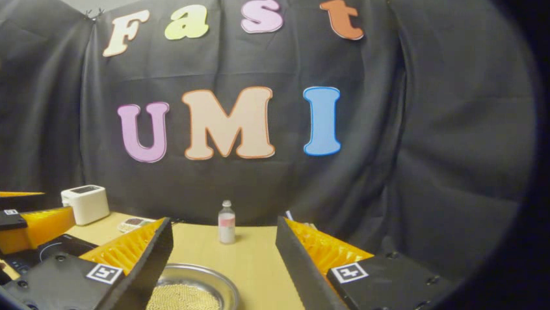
How far is the spot at pixel (x=313, y=46) from where the picture was taken? Give it in millimetres. No need to be exact. Answer: 800
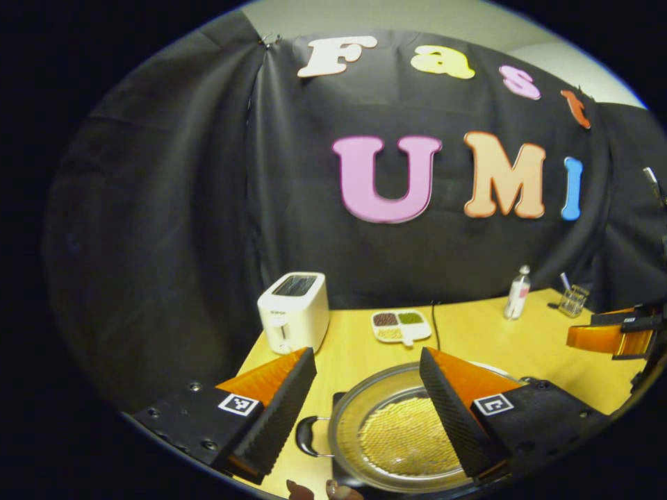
How far is the spot at pixel (x=295, y=262) from where the picture was taken? Give it in millimetres. No need to be exact. Answer: 728
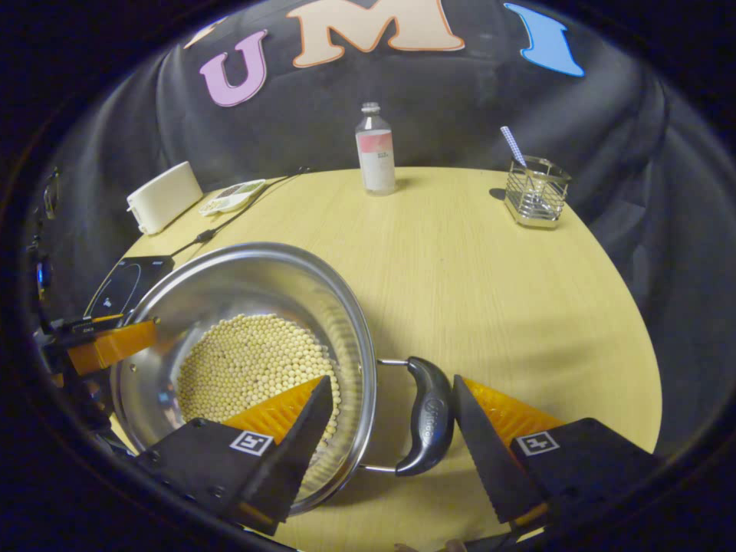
How far is the spot at pixel (x=336, y=128) from where the picture was taken? Give it in millimetres. No need to be exact. Answer: 486
